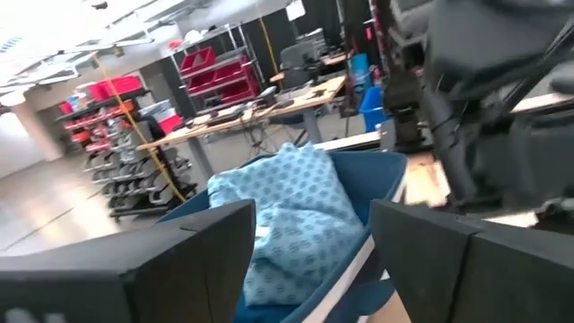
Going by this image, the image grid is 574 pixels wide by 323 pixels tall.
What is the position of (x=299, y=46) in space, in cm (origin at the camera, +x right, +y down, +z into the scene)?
(8.5, -104.4, 256.7)

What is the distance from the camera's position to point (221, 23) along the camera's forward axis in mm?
3932

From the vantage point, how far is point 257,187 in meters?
0.37

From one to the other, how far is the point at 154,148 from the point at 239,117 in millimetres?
954

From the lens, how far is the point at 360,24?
10.964ft

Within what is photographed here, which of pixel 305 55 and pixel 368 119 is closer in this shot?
pixel 368 119

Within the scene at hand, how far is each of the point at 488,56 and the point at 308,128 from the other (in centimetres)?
208.4

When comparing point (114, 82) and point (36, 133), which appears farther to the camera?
point (36, 133)

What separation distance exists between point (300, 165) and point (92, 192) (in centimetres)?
410.0

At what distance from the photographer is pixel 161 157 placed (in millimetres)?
2710

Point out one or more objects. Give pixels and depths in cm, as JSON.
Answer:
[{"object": "teal patterned cloth", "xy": [287, 211], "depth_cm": 28.3}]

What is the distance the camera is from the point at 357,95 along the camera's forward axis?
2192mm

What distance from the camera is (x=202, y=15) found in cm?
399.0

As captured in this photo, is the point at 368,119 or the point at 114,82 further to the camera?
the point at 114,82

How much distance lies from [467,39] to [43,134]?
17.000 feet

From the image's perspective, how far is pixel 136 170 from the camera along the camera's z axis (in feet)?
8.83

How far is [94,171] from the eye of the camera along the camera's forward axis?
2916 millimetres

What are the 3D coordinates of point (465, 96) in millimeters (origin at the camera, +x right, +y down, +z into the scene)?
(115, -44, 188)
